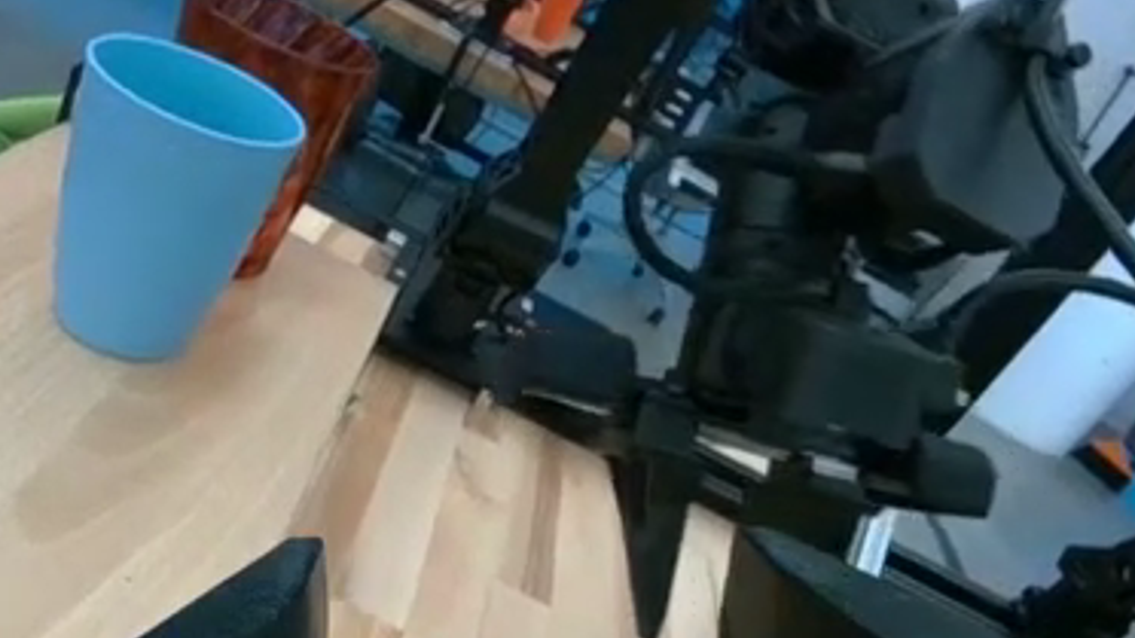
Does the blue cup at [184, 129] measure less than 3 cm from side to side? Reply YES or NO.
NO
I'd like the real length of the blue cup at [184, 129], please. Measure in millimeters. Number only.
118
